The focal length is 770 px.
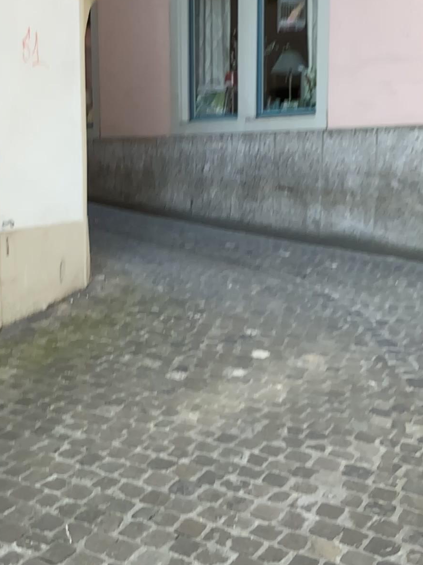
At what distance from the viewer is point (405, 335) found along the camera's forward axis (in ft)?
14.7

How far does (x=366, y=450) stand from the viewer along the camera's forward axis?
2.98 meters

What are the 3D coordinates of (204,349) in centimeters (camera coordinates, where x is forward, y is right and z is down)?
(419, -4, 37)

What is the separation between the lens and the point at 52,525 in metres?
2.48

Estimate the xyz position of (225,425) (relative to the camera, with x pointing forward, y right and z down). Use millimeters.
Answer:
(3215, 60, 595)

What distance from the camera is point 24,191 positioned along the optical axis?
4985 mm

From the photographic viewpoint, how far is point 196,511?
2.55 m

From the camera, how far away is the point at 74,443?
10.0 feet

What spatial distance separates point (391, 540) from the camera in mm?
2373

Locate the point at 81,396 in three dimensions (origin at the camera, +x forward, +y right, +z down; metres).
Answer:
(3.54, -0.59, 0.52)

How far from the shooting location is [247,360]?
4.02 meters

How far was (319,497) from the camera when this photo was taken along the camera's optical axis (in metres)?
2.63
